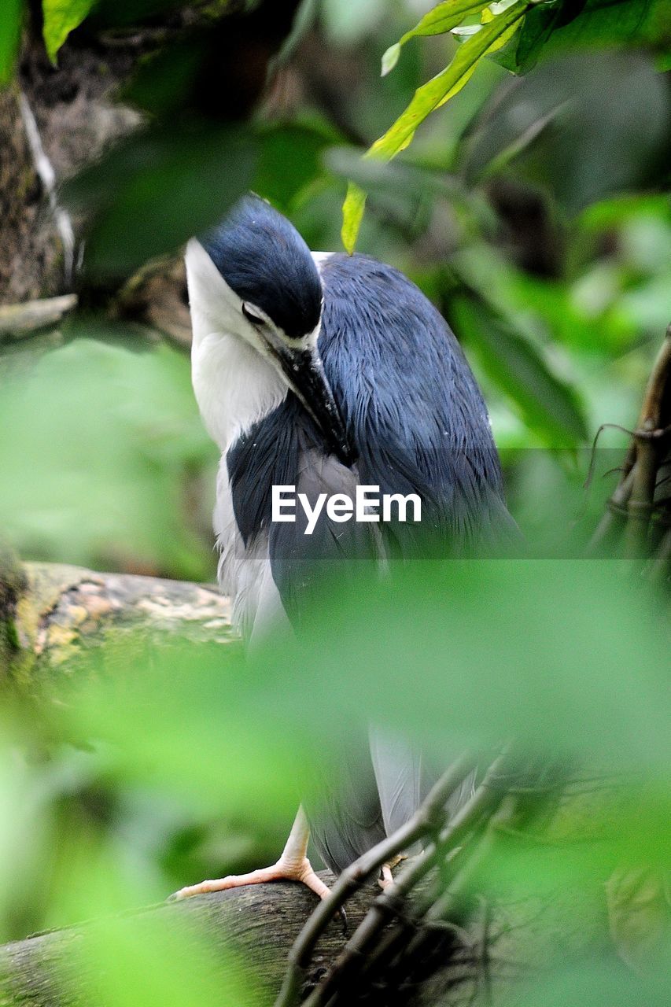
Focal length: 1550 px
Q: Could you tell me whether the bird would fit into a gap 0.32 metres wide? Return a boolean.
A: true
Q: Tell me the distance from the viewpoint to the bird.
A: 0.987 metres
